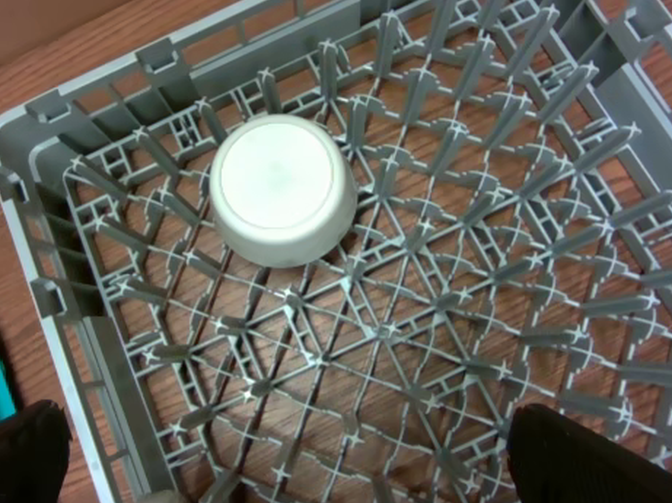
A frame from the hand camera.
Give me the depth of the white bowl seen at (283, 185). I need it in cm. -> Estimated at 33.4 cm.
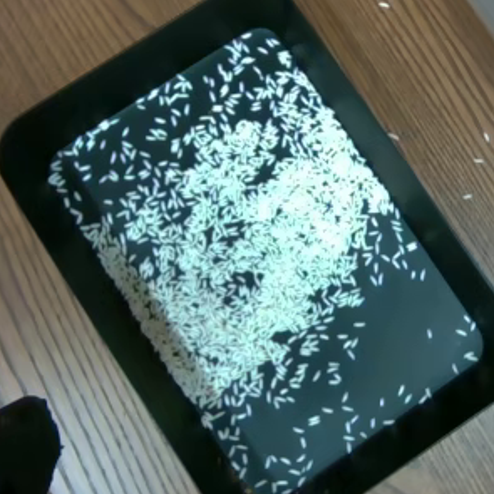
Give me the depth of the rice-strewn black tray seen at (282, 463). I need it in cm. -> Estimated at 31.6 cm.
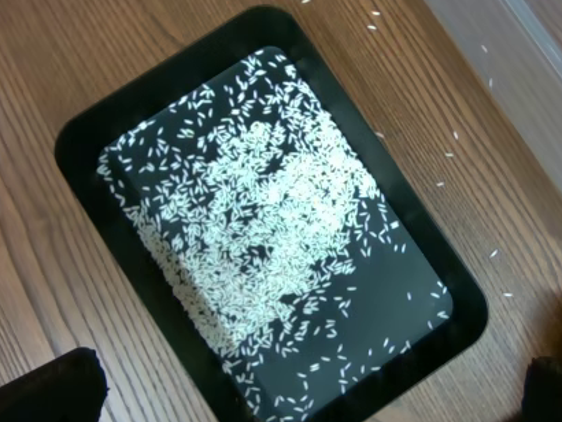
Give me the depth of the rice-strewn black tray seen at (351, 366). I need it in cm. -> Estimated at 31.9 cm.
